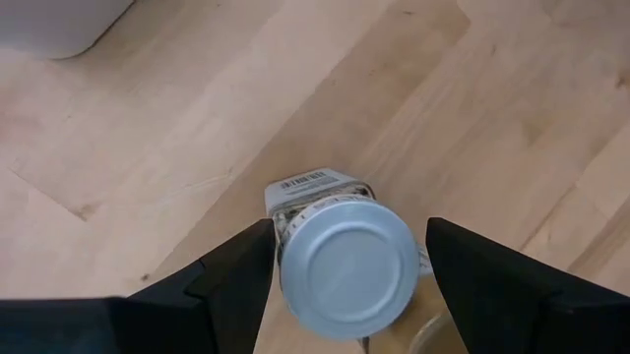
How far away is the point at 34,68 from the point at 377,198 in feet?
0.670

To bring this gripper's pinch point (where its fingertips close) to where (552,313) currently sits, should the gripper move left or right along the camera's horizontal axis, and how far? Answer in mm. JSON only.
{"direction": "right", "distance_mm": 30}

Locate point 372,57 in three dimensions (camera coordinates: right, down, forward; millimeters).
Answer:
(34, -76, 197)

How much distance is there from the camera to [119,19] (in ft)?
0.555

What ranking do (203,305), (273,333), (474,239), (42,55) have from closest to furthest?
(203,305) → (474,239) → (42,55) → (273,333)

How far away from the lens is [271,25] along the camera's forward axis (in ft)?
0.602

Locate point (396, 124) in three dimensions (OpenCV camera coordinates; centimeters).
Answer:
(5.1, -3.6, 20.5)

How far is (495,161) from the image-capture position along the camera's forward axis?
0.727ft

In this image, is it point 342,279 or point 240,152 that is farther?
point 240,152

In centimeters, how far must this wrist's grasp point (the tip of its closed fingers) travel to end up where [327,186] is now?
2.7

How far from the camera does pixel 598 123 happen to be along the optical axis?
0.233 meters

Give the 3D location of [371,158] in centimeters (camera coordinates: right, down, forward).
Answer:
(3.5, -1.4, 20.5)

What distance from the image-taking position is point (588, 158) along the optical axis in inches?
9.27

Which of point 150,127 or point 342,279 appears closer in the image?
point 342,279

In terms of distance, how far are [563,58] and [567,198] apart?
0.332ft

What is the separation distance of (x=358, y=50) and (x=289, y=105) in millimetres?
54

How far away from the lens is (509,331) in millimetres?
65

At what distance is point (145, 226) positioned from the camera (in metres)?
0.184

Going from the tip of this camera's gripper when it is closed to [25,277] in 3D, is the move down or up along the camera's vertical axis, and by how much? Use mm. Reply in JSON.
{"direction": "down", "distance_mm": 35}

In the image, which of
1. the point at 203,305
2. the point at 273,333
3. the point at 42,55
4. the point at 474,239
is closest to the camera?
the point at 203,305

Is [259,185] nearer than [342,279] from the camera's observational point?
No

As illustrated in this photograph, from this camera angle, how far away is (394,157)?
208mm

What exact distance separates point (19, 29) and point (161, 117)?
66 mm

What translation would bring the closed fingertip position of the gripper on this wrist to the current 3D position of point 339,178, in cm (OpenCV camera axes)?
(-0.1, -2.0, 3.2)

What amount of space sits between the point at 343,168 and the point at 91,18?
0.499 feet

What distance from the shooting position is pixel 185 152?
0.184m

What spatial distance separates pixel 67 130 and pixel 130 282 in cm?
9.3
